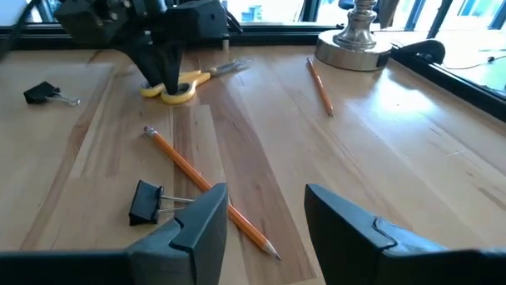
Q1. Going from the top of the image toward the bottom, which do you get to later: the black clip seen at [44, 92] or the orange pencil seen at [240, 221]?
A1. the orange pencil

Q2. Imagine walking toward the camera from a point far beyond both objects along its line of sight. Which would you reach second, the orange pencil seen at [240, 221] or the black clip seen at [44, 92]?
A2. the orange pencil

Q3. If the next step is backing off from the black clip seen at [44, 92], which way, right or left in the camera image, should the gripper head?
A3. right

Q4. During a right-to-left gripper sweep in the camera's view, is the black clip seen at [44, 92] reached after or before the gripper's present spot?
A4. after

